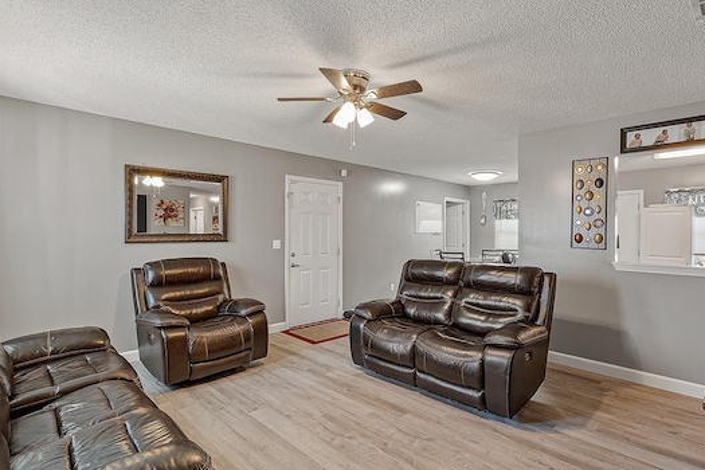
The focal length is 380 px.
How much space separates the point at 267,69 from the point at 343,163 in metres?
3.23

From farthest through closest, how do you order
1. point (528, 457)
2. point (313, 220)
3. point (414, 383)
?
point (313, 220)
point (414, 383)
point (528, 457)

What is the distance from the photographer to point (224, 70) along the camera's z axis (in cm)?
258

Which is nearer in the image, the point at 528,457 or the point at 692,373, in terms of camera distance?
the point at 528,457

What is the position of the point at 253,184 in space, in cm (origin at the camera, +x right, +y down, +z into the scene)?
(-124, -63, 473)

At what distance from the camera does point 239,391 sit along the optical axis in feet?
10.2

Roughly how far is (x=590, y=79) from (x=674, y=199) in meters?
3.38

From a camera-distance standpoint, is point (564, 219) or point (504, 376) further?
point (564, 219)

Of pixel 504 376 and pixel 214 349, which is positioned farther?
pixel 214 349

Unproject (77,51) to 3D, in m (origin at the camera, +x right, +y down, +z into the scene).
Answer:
(-1.68, -1.12, 2.32)

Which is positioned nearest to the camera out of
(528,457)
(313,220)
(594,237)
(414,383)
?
(528,457)

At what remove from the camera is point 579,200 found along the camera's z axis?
3693 mm

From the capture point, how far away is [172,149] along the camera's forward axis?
13.3 feet

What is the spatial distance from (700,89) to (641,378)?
7.83ft

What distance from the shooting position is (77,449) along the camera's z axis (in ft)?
4.84

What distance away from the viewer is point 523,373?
2.58 m

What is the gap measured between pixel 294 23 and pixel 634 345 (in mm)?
3776

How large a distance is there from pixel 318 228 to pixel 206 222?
5.43 ft

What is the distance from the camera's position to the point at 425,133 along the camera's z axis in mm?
4145

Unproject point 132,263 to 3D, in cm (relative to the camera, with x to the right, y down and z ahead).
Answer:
(-221, 29, 382)

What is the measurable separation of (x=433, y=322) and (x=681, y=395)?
2.03 m

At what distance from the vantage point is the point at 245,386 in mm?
3205

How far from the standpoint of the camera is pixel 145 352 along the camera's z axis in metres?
3.34
